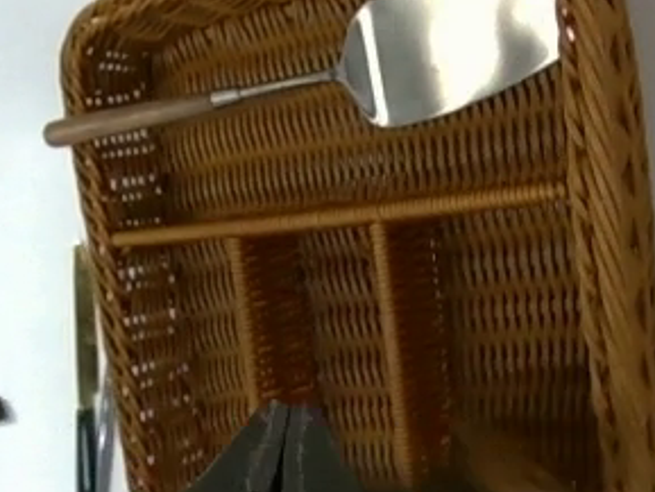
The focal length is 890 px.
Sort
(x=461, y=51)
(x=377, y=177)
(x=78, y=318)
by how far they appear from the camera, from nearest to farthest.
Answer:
1. (x=461, y=51)
2. (x=377, y=177)
3. (x=78, y=318)

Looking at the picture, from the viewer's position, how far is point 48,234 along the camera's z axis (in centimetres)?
61.1

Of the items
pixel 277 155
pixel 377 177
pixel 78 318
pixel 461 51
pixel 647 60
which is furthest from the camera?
pixel 78 318

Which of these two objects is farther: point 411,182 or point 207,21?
point 207,21

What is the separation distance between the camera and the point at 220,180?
19.65 inches

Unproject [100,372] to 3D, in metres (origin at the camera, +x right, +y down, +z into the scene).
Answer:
(-0.153, 0.086, 0.595)

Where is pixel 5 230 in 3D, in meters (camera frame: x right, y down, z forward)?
(-0.232, -0.011, 0.641)

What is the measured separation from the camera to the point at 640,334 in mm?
332

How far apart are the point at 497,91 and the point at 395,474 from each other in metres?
0.20

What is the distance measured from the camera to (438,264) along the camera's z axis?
0.42 metres

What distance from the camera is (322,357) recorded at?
0.47 m

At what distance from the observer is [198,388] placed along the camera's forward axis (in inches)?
20.63

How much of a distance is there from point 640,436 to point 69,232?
1.328 ft

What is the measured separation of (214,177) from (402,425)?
0.19 m

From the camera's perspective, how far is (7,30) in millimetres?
609

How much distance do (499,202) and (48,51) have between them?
36.2cm

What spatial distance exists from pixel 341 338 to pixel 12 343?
12.21 inches

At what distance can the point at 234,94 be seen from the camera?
1.400 feet

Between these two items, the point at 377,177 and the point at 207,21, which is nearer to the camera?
the point at 377,177

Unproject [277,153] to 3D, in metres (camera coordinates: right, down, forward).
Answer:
(-0.026, -0.048, 0.474)

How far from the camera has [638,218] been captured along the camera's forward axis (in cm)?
34.2

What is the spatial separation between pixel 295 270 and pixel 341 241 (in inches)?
1.20

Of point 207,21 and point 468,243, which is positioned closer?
point 468,243
